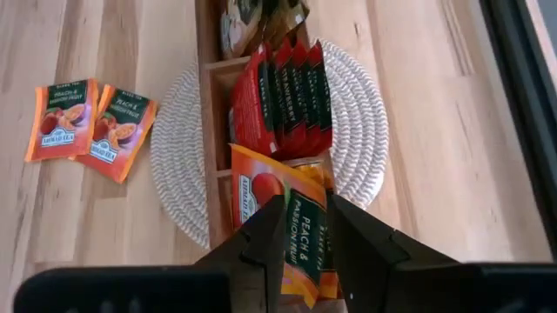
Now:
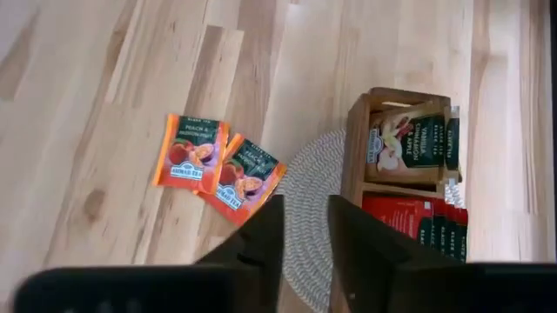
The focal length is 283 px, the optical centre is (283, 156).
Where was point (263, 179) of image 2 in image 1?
[137, 123]
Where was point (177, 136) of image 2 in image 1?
[48, 106]
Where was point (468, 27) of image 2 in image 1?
out of view
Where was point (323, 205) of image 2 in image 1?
[206, 132]
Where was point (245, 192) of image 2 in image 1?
[120, 141]
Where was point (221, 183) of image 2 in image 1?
[94, 139]
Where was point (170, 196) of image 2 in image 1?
[48, 170]
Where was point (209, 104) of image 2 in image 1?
[78, 67]
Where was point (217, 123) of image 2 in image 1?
[85, 83]
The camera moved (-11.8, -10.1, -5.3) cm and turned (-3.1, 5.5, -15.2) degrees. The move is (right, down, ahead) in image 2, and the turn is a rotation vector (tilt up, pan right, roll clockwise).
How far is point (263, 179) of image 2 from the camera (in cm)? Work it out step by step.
In image 1: (137, 123)
Lens distortion: small
Without the rotation = (137, 123) rotated by (3.1, -5.5, 15.2) degrees = (116, 62)
Shift in x = 116 - 263 = -147 px
Pixels from centre = 116 - 283 = -167 px
Depth = (focal length × move right - pixels from centre × move ahead) / shift = (283 × (-11.8) - (-167) × (-5.3)) / (-147) = (-3339.4 - 885.1) / (-147) = -4224.5 / (-147) = 28.7 cm
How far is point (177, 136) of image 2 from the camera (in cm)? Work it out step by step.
In image 1: (48, 106)
Lens distortion: small
Without the rotation = (48, 106) rotated by (3.1, -5.5, 15.2) degrees = (20, 14)
Shift in x = 20 - 177 = -157 px
Pixels from centre = 20 - 283 = -263 px
Depth = (focal length × move right - pixels from centre × move ahead) / shift = (283 × (-11.8) - (-263) × (-5.3)) / (-157) = (-3339.4 - 1393.9) / (-157) = -4733.3 / (-157) = 30.1 cm
